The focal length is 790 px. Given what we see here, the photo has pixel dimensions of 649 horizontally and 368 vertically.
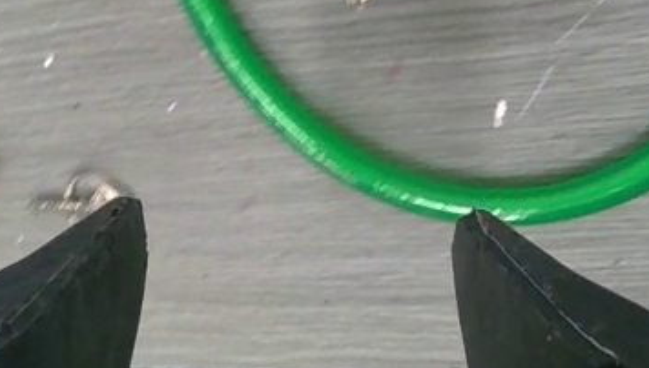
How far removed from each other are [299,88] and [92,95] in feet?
0.256

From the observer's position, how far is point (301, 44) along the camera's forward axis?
25.1 centimetres

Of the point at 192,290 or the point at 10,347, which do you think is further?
the point at 192,290

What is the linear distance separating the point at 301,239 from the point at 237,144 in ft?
0.131

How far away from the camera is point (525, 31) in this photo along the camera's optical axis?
232 mm

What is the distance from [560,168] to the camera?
24.4 cm

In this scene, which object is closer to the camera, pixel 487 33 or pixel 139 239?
pixel 139 239

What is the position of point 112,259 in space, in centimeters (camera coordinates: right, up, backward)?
(-3.3, -1.2, -12.3)

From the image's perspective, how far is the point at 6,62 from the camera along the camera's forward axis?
11.15 inches

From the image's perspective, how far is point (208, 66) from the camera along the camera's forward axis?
262 millimetres

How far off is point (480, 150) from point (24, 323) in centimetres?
18.2

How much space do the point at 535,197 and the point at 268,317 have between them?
0.109 metres

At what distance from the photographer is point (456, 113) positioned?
24.6cm

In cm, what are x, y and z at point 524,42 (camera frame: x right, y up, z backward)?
(5.9, 4.2, -23.3)

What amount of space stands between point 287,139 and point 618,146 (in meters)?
0.102

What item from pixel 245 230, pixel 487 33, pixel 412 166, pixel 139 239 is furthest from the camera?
pixel 245 230

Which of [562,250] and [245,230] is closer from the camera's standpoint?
[562,250]

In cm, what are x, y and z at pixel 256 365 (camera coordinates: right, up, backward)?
(-2.6, -6.8, -30.3)

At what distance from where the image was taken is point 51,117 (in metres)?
0.287

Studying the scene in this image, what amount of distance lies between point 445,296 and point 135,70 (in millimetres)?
131

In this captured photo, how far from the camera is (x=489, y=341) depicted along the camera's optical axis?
0.120 meters

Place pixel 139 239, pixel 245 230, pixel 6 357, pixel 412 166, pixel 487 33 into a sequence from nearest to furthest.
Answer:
pixel 6 357, pixel 139 239, pixel 487 33, pixel 412 166, pixel 245 230

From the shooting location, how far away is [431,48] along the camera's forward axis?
0.790 ft
